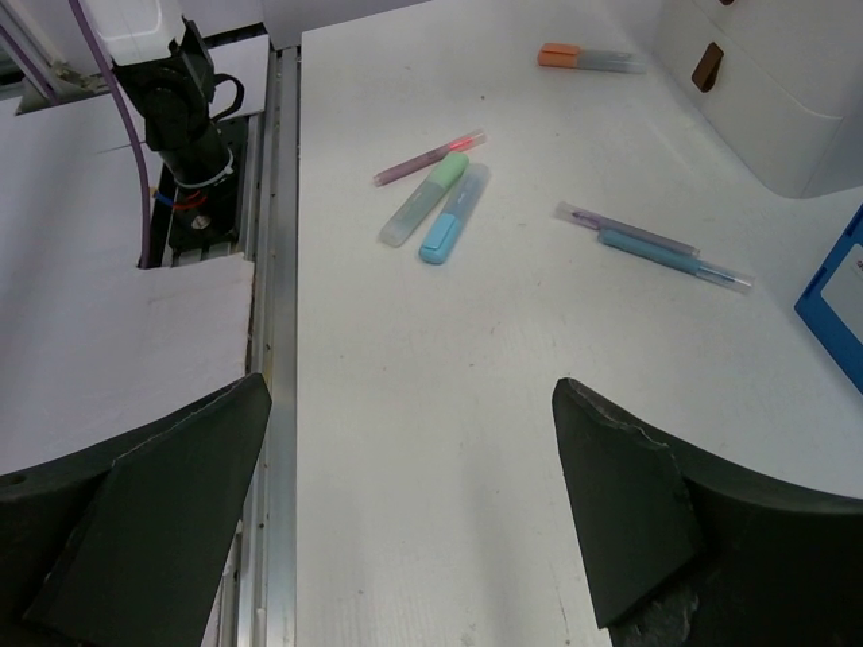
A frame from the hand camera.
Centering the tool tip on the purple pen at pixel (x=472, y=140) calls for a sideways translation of 4 centimeters to the right.
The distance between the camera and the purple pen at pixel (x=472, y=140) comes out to 53 centimeters.
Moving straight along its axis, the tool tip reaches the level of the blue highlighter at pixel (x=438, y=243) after 26 centimeters.
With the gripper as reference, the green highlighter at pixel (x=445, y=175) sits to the right.
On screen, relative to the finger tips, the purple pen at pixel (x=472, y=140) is higher.
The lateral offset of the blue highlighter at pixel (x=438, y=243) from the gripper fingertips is 1 centimeter to the right.
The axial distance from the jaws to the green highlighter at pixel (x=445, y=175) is 34 centimeters.
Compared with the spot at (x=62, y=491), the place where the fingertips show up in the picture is higher.
